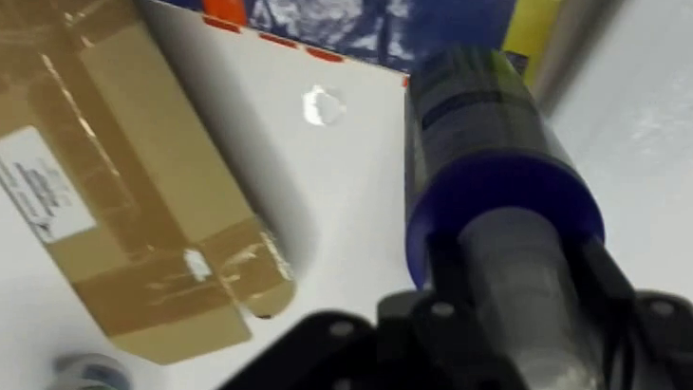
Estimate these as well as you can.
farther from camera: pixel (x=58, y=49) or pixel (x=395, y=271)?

Pixel (x=395, y=271).

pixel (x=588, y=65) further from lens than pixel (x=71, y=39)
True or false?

False.

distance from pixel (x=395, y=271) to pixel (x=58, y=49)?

27.5 cm.

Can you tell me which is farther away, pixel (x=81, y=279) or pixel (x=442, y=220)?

Pixel (x=81, y=279).

